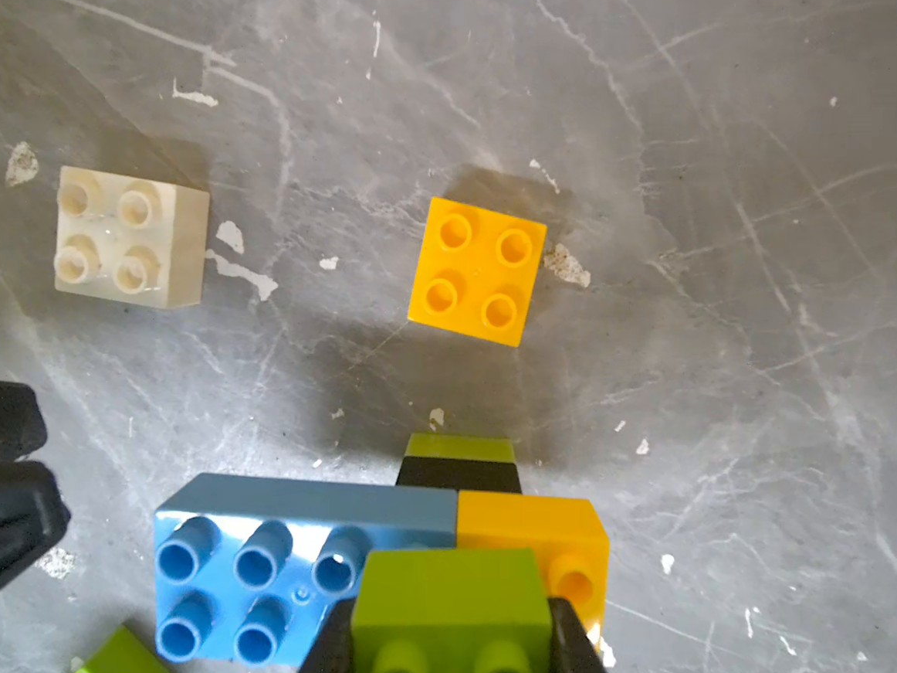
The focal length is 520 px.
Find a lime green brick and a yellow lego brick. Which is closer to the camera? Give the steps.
Lime green brick: pixel (450, 626), depth: about 7.6 cm
Yellow lego brick: pixel (481, 249), depth: about 13.9 cm
Compare the depths: 7.6 < 13.9
Closer to the camera: lime green brick
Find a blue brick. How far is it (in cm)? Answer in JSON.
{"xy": [259, 545], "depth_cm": 10.5}
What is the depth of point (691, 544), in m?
0.17
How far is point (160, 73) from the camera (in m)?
0.15
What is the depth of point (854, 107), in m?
0.15
